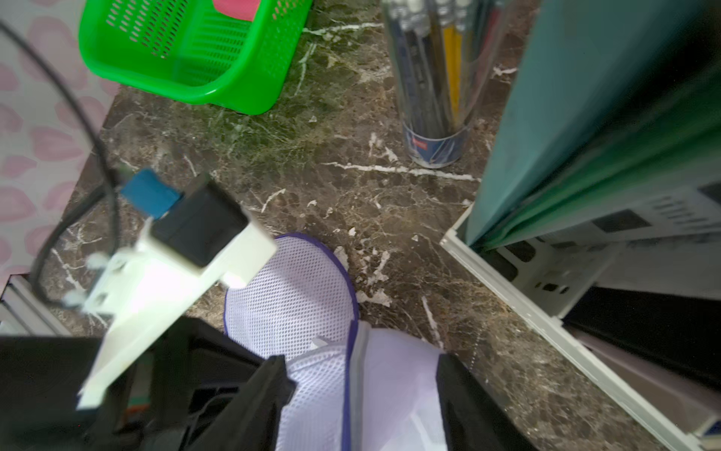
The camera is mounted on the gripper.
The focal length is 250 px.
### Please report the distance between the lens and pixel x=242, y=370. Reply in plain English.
The camera sees pixel x=242, y=370 at a depth of 0.148 metres.

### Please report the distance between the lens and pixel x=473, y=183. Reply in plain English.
The camera sees pixel x=473, y=183 at a depth of 0.264 metres.

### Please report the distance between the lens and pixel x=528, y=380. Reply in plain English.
The camera sees pixel x=528, y=380 at a depth of 0.233 metres.

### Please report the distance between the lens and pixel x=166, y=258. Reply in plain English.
The camera sees pixel x=166, y=258 at a depth of 0.106 metres.

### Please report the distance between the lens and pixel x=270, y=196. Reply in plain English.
The camera sees pixel x=270, y=196 at a depth of 0.325 metres.

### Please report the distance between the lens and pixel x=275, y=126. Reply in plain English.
The camera sees pixel x=275, y=126 at a depth of 0.336 metres.

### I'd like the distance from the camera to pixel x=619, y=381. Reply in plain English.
Relative to the camera, pixel x=619, y=381 sits at a depth of 0.147 metres.

